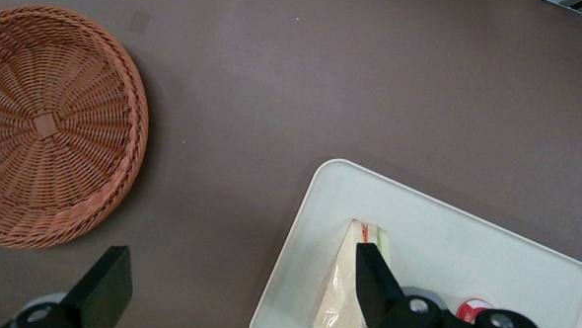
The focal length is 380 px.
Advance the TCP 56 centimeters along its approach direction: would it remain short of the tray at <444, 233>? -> no
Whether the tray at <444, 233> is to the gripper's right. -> yes
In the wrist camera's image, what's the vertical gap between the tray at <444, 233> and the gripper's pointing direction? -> A correction of 15.5 centimeters down.
